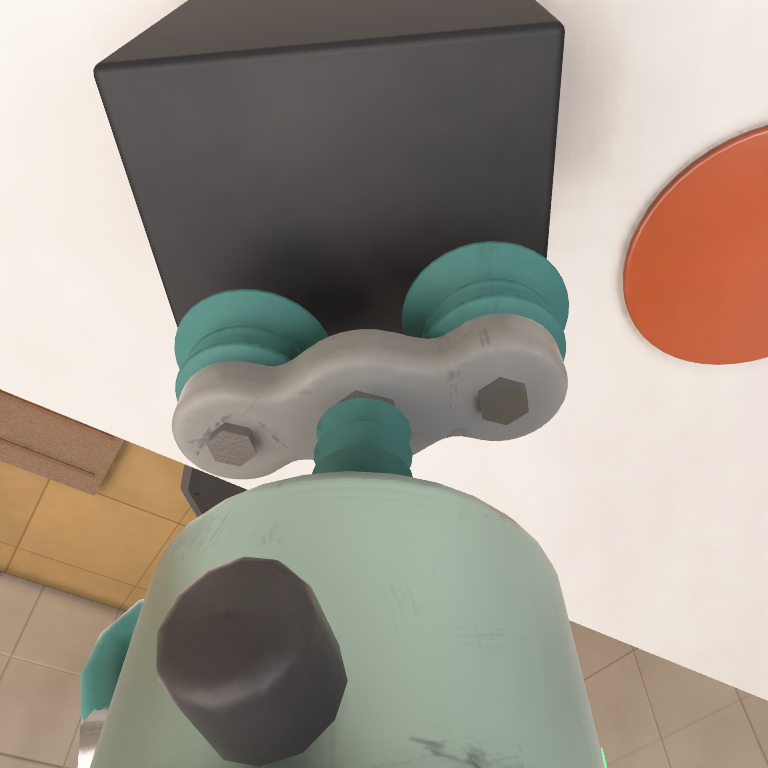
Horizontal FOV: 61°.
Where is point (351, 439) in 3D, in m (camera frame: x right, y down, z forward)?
(-0.005, 0.009, 0.101)

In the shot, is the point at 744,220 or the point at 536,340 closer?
the point at 536,340

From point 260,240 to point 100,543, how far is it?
1.656m

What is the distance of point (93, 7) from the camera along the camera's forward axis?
0.196m

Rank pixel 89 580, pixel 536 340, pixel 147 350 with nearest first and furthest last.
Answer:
pixel 536 340 < pixel 147 350 < pixel 89 580

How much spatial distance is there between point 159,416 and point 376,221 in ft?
0.627

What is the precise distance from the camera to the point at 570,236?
0.243 meters

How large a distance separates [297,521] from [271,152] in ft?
0.307

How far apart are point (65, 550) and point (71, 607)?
0.193m

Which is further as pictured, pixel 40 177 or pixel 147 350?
pixel 147 350

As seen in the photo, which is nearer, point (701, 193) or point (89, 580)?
point (701, 193)

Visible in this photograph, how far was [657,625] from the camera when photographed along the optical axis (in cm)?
40.6

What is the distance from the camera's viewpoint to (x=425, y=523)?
6.5 centimetres

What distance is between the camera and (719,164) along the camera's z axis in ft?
0.729

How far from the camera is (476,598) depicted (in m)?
0.060

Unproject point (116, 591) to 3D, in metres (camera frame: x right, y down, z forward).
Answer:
(-0.706, 0.547, 1.727)

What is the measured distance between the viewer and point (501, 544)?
0.068 metres

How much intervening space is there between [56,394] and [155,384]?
45 millimetres

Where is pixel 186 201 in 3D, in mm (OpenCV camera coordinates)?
(-42, -39, 140)

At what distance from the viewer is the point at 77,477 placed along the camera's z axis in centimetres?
142.0

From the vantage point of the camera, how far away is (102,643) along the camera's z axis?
0.281 ft

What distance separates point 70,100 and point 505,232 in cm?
15.7

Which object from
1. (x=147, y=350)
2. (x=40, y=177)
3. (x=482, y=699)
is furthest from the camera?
(x=147, y=350)
